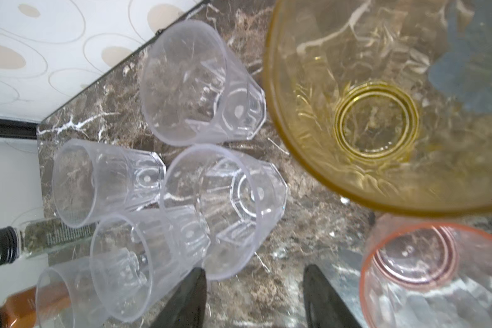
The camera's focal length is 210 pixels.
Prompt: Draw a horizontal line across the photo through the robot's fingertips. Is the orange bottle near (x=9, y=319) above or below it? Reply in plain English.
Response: The orange bottle near (x=9, y=319) appears below the robot's fingertips in the photo.

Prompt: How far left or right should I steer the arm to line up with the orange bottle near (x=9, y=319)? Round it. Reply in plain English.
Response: For the fingers to line up with the orange bottle near (x=9, y=319), the hand should shift 33 cm left.

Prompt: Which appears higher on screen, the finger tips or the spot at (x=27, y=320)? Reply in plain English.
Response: The finger tips are higher in the photo.

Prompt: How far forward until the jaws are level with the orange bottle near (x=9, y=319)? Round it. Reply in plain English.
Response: Looking down the gripper's axis, the fingertips are behind the orange bottle near (x=9, y=319) by 10 cm.

